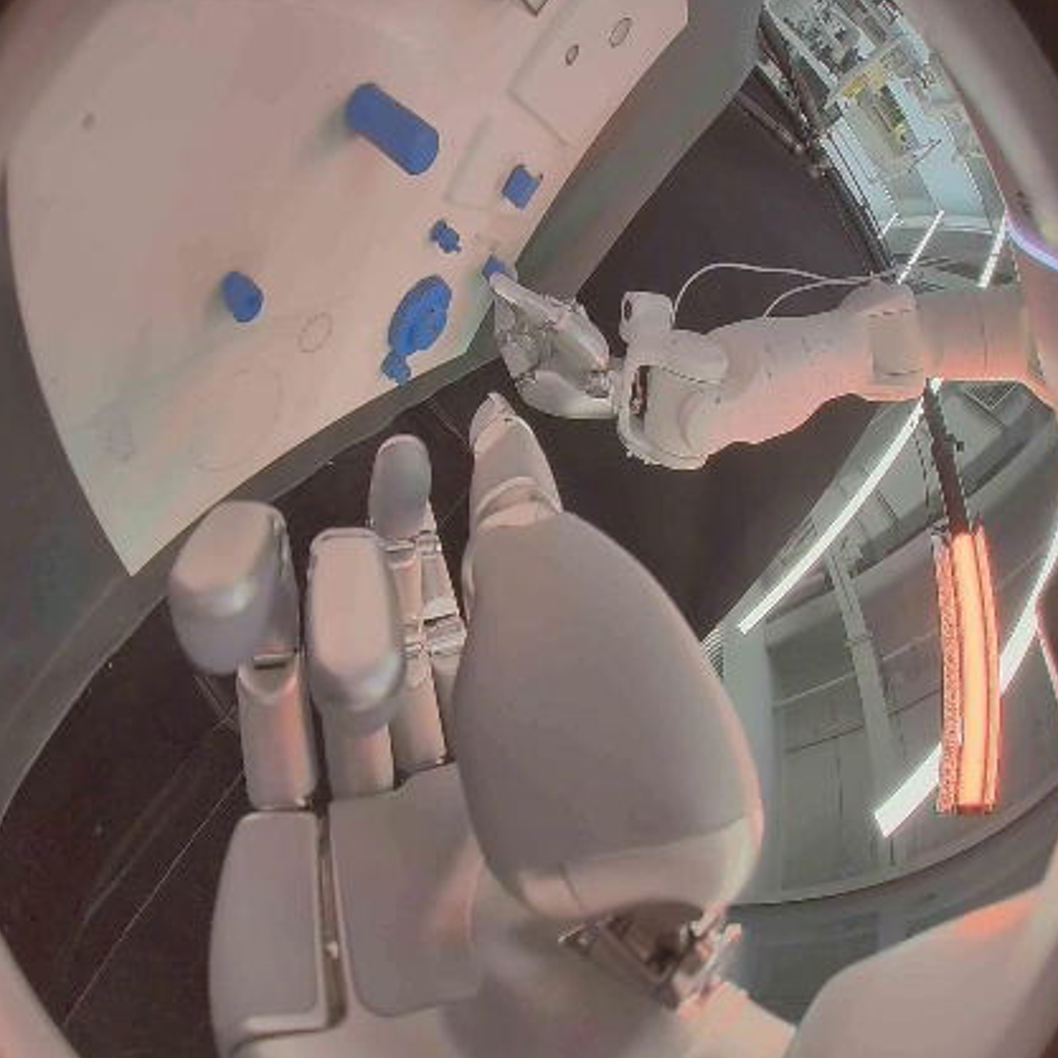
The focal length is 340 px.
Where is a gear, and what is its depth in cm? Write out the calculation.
Pixel: (417, 326)
Edges: (384, 372), (444, 282)
Span in pixels = √((444 - 384)² + (372 - 282)²) = 108 px
Physical span ≈ 7.8 cm
Distance = focal length × physical span / span in pixels = 340 × 7.8 / 108 = 24.6 cm
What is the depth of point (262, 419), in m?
0.18
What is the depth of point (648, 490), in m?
1.10
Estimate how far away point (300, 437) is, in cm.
23.0
